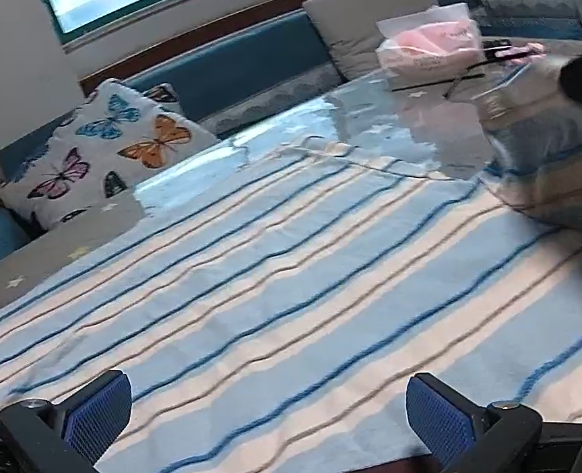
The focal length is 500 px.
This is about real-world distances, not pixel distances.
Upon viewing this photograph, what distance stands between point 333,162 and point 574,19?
1922mm

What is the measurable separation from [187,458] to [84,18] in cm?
271.1

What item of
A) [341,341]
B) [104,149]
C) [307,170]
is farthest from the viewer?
[104,149]

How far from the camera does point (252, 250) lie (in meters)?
0.332

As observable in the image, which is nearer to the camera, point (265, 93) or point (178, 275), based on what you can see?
point (178, 275)

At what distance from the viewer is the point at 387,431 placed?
0.555 ft

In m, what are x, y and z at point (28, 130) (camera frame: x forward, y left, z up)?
(1.794, 1.050, 0.441)

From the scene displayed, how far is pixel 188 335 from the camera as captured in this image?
0.889 feet

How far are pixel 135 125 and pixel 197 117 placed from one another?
1.181ft

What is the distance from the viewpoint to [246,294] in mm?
287

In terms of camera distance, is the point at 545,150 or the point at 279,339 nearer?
the point at 545,150

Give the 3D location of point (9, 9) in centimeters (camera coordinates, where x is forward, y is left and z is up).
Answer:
(161.2, 109.8, 91.7)

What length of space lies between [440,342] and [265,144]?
39.1cm

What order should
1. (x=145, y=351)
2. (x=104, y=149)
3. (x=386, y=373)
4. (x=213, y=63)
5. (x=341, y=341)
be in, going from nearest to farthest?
(x=386, y=373) < (x=341, y=341) < (x=145, y=351) < (x=104, y=149) < (x=213, y=63)

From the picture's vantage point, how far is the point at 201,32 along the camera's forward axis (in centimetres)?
215.5

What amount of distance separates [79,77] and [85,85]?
13.38 inches

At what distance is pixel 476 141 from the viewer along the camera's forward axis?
37.0cm

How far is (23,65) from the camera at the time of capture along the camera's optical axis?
171.2 centimetres

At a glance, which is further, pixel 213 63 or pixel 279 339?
pixel 213 63

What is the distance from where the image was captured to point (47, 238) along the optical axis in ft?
1.775

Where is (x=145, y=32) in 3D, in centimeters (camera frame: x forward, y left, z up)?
(233.3, 73.0, 104.7)

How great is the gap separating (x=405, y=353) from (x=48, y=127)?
188.6cm

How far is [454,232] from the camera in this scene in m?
0.261
